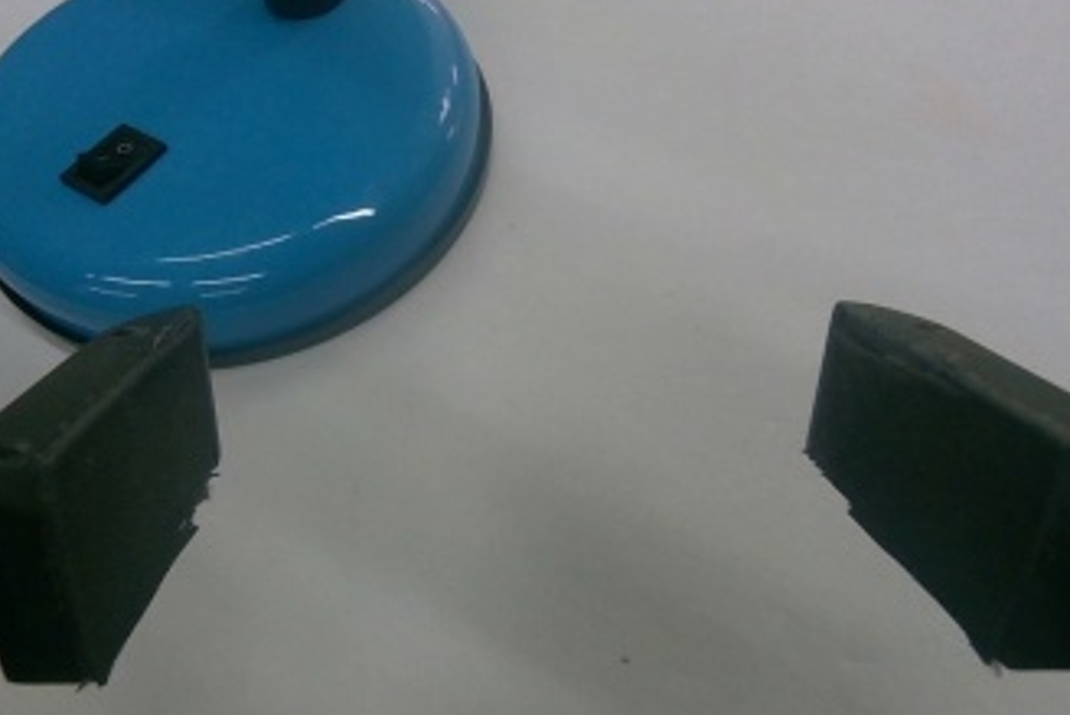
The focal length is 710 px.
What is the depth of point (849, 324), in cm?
8.9
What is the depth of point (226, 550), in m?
0.15
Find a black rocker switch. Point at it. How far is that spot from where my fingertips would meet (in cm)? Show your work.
Where the fingertips would meet: at (518, 387), depth ~ 11.2 cm
Black rocker switch: at (112, 158), depth ~ 17.0 cm
Forward = object depth - fingertip depth = 17.0 - 11.2 = 5.8 cm
Right of the fingertips ~ -9.3 cm
Down from the fingertips ~ -5.1 cm
Total distance = sqrt(forward**2 + right**2 + down**2) = sqrt(5.8**2 + (-9.3)**2 + (-5.1)**2) = 12.1 cm
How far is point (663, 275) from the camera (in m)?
0.17
